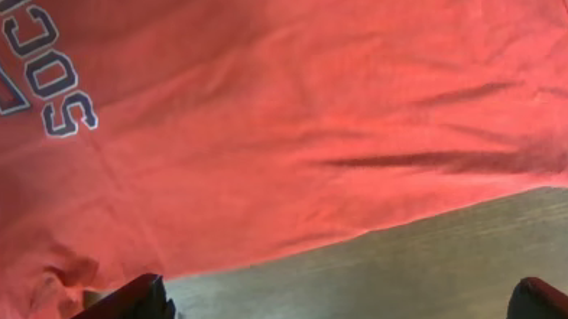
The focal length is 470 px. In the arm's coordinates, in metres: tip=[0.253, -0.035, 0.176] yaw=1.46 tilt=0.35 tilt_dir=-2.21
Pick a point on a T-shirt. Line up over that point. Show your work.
T-shirt: at (231, 65)
Spot straight below the gripper: (438, 111)
Offset right in the picture: about -0.132 m
Offset up in the picture: about 0.021 m
Picture right, in the arm's axes = (cos(yaw), sin(yaw)) = (cos(1.46), sin(1.46)) = (0.111, 0.994)
Picture up, in the arm's axes = (-sin(yaw), cos(yaw)) = (-0.994, 0.111)
Move = offset right * picture right + offset up * picture up = -0.132 * (0.111, 0.994) + 0.021 * (-0.994, 0.111) = (-0.036, -0.129) m
Target = tip + move = (0.253, -0.035) + (-0.036, -0.129) = (0.217, -0.164) m
Distance to move = sqrt((-0.036)^2 + (-0.129)^2) = 0.134 m
Lined up before moving (within 0.02 m)? 0.134 >= 0.02, so no
